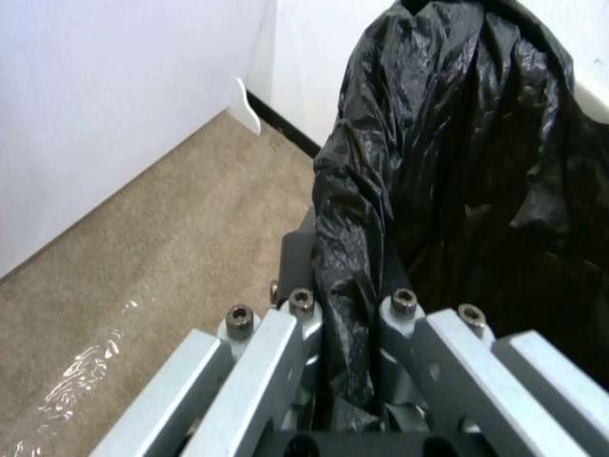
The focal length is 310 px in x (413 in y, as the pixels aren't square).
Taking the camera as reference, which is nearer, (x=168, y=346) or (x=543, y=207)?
(x=543, y=207)

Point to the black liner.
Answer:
[354,255]

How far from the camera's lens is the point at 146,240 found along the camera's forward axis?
2.171 feet

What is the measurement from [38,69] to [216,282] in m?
0.409

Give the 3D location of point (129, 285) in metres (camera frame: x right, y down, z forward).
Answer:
(-0.333, 0.083, 0.585)

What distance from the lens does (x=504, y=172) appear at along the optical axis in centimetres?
19.0

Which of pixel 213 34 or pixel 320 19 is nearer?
pixel 213 34

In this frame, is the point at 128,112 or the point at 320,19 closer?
the point at 128,112

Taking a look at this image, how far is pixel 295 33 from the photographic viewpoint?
1.104 metres

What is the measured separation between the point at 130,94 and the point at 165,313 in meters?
0.324

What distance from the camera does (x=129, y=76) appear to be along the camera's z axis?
1.865 ft

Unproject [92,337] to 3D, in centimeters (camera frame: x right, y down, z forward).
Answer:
(-34.8, 13.7, 50.5)

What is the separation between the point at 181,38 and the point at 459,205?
0.683 meters

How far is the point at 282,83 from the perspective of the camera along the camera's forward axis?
1176mm

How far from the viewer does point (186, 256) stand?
0.688 meters

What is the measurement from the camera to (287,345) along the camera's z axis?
0.080 meters

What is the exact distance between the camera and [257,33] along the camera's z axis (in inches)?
43.80

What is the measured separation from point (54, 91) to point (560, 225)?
583 mm
